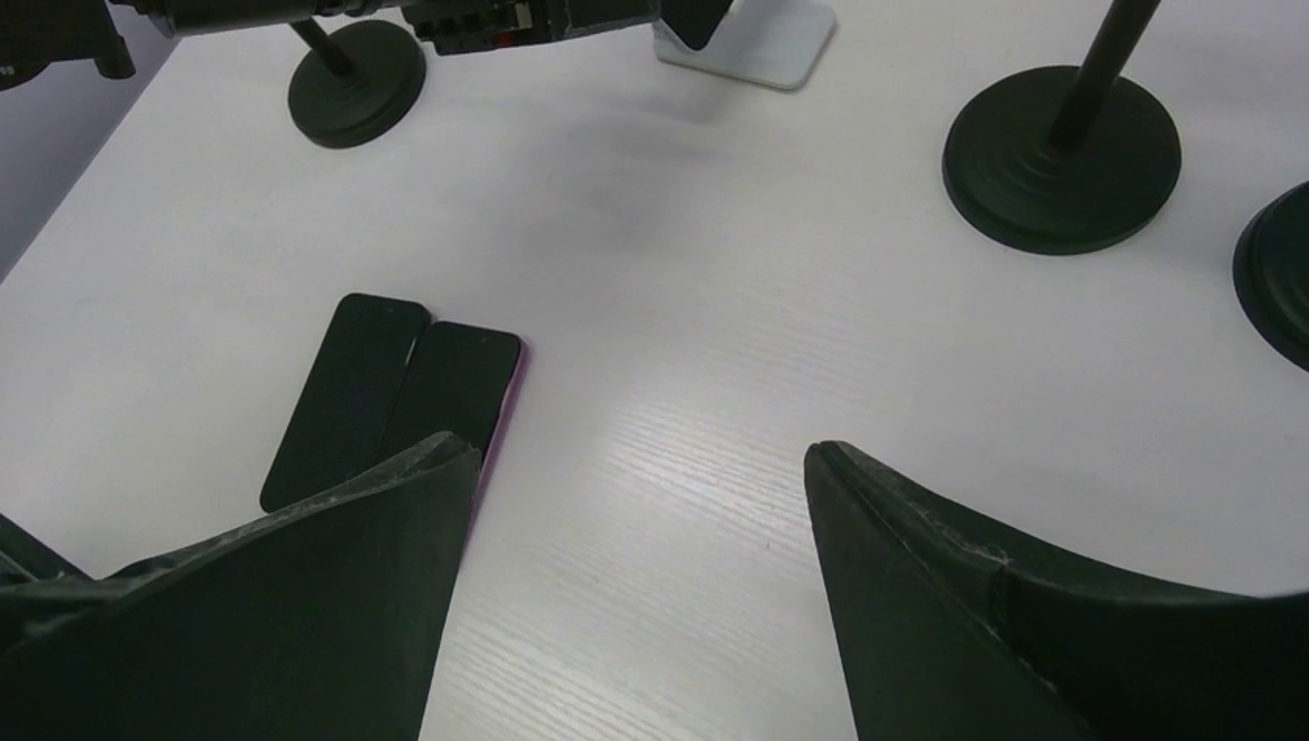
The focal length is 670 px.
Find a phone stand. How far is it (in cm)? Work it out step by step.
Pixel: (766, 47)
Endpoints: (655, 45), (825, 45)
Span in the image = 825 - 655 = 170 px
True span ≈ 11.2 cm
Depth = focal length * true span / span in the image = 670 * 11.2 / 170 = 44.1 cm
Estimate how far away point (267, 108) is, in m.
0.535
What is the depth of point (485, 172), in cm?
45.5
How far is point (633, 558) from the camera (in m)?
0.341
